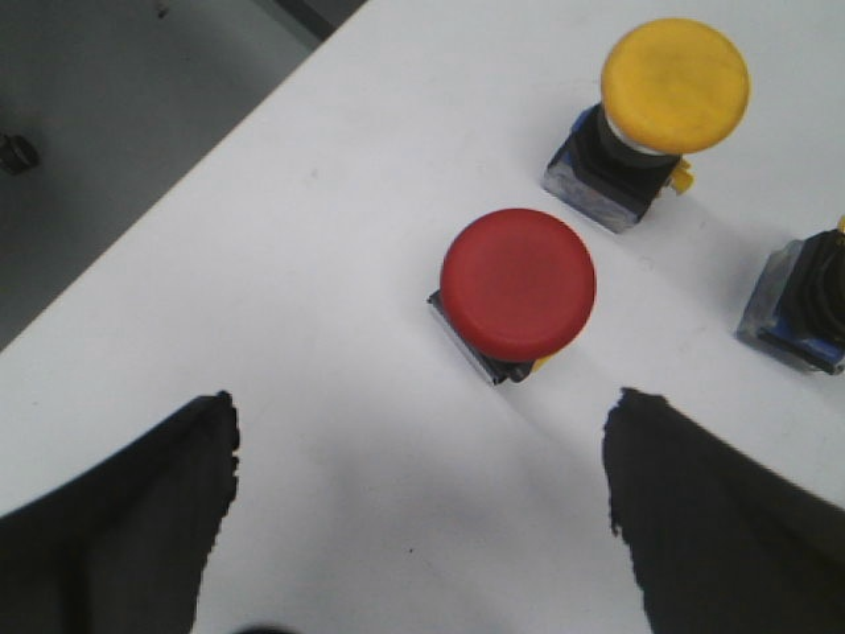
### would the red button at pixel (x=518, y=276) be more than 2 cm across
Yes.

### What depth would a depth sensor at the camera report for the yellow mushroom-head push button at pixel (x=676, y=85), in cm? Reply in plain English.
Roughly 16.7 cm.

